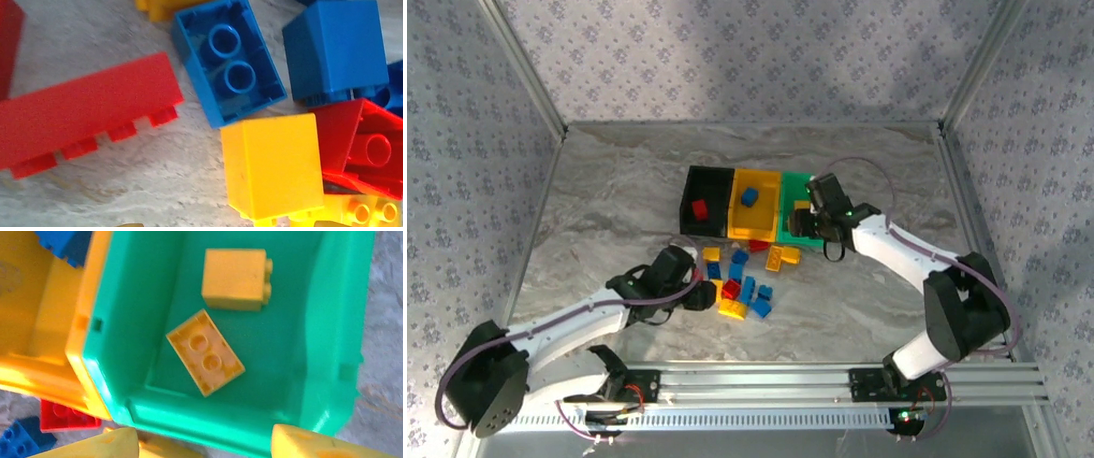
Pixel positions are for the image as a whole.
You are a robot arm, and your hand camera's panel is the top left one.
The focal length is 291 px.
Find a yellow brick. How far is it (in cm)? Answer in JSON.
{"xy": [273, 165], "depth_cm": 11.0}
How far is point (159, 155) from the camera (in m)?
0.130
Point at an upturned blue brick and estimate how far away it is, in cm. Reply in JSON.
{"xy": [231, 58], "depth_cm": 12.7}
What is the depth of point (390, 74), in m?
0.140
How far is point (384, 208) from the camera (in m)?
0.137
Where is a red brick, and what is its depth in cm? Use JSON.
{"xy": [367, 147], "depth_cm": 12.1}
